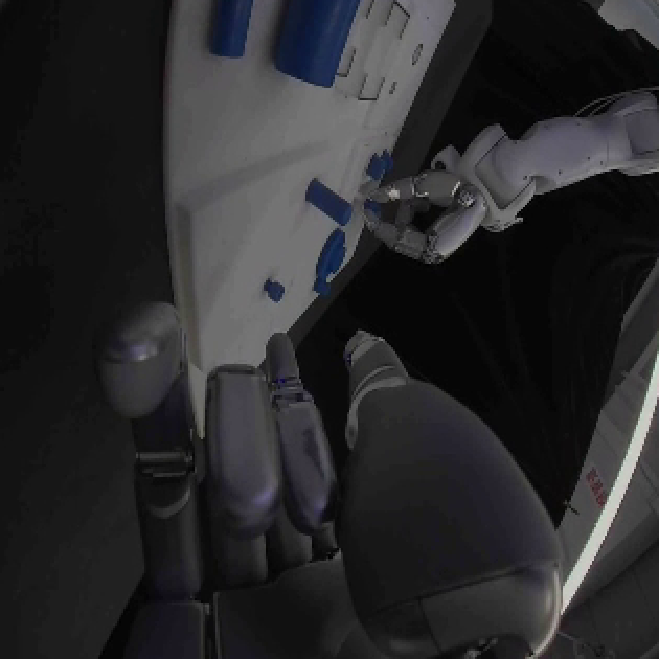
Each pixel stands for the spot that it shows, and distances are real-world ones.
est. distance the spot at pixel x=114, y=513 to the spot at pixel x=394, y=157 = 52.9 cm
distance from the spot at pixel x=239, y=321 to the spot at pixel x=128, y=488 = 13.2 cm
nearest pick (the spot at pixel x=394, y=157, the spot at pixel x=235, y=212) = the spot at pixel x=235, y=212
deeper of the spot at pixel x=423, y=95 and the spot at pixel x=208, y=164 = the spot at pixel x=423, y=95
camera-to-spot at pixel x=239, y=321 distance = 21.1 cm
